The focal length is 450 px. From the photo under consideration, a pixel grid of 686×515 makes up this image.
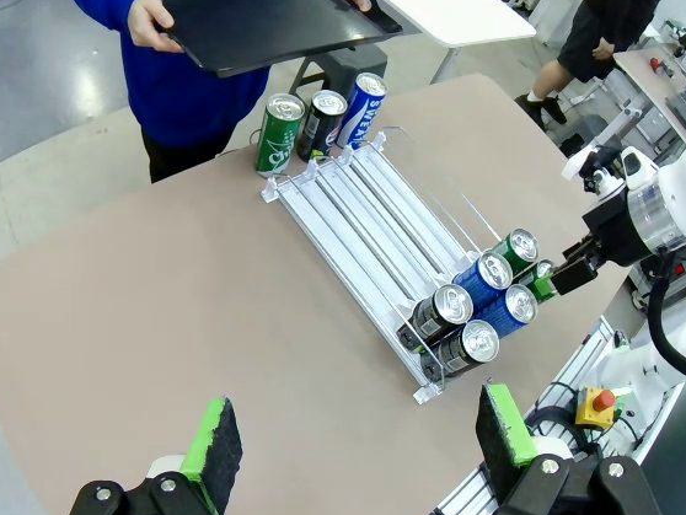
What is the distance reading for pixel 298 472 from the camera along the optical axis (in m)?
0.490

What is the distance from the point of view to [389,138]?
795mm

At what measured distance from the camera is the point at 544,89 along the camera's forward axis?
2.184 m

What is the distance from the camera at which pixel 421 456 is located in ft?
1.786

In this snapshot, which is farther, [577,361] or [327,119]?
[577,361]

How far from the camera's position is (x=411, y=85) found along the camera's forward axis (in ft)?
7.584

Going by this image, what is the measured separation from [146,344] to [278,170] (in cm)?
32.1

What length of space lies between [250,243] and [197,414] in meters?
0.244

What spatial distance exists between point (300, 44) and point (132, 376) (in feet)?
1.690

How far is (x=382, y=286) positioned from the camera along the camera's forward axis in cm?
63.6

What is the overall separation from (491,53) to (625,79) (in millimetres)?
1177

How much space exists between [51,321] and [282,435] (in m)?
0.328

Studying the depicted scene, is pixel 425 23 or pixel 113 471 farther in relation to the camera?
pixel 425 23

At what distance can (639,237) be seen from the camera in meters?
0.419

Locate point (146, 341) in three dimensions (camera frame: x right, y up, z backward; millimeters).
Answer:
(-242, -102, -507)

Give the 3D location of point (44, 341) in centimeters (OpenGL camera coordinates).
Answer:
(-37.1, -10.1, -46.1)

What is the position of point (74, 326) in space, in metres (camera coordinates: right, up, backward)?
(-0.336, -0.083, -0.482)

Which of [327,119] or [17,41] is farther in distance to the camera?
[17,41]

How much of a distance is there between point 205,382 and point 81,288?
0.206 meters

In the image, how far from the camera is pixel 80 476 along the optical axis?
1.335 ft

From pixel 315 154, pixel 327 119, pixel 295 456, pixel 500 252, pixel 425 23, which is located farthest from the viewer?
pixel 425 23

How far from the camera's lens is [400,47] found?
8.157 feet

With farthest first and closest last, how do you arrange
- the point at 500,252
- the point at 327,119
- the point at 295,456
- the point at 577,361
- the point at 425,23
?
the point at 425,23
the point at 577,361
the point at 327,119
the point at 500,252
the point at 295,456
